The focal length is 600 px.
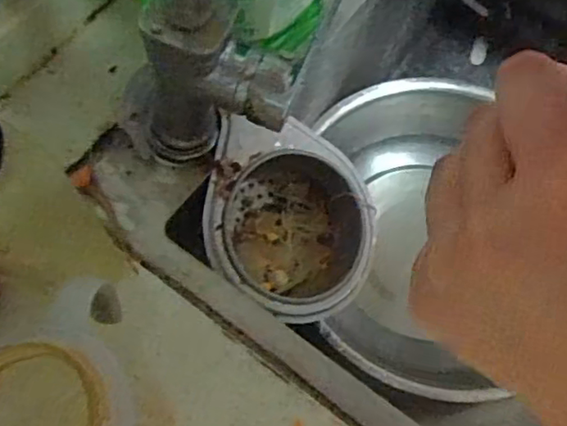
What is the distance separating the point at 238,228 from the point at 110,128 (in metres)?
0.122

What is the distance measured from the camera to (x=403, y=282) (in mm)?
600

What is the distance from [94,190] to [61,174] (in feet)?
0.078

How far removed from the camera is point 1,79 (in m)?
0.410

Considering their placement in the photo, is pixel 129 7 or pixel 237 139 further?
pixel 129 7

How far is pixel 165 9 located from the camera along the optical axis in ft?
1.010

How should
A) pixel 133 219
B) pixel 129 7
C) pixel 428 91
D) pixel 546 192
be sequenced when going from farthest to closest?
pixel 428 91
pixel 129 7
pixel 133 219
pixel 546 192

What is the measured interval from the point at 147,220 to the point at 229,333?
9.2cm

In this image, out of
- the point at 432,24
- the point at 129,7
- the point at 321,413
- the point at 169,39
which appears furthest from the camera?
the point at 432,24

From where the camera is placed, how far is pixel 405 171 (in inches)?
24.44

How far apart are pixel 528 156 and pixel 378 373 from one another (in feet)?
1.151

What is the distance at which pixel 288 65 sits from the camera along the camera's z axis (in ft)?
1.103

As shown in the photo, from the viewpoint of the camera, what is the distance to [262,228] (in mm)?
466

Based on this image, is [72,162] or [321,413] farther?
[72,162]

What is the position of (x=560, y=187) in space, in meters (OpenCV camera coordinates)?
(0.069, -0.006, 0.149)

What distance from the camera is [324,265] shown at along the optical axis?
0.468m

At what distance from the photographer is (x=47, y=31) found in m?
0.417

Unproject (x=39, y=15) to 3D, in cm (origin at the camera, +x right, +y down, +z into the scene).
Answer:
(-16.5, -13.3, 40.6)

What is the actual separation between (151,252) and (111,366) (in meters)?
0.168

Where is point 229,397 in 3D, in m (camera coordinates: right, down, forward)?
(-0.032, 0.108, 0.351)

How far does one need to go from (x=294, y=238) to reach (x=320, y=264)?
0.095 feet

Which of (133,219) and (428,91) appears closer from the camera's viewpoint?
(133,219)

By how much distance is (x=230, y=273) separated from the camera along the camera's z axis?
0.398 m
